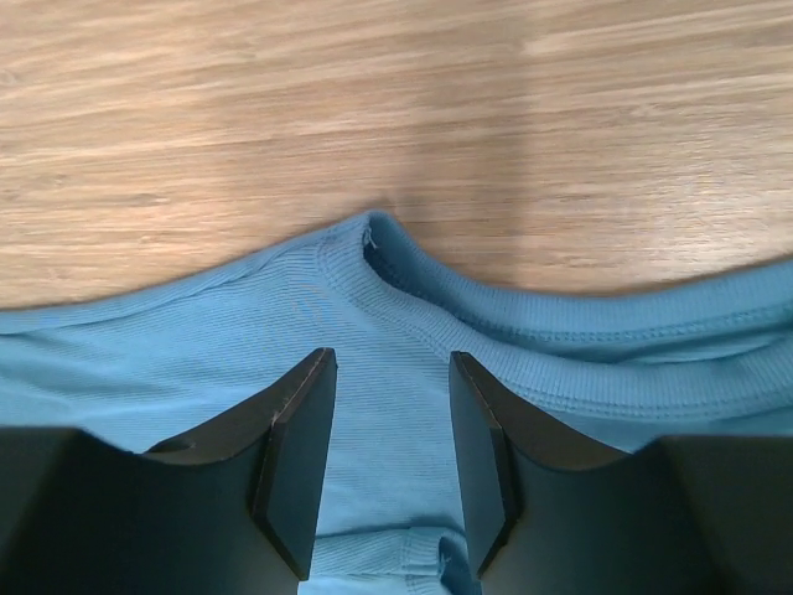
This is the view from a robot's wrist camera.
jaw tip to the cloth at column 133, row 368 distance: 0.168 meters
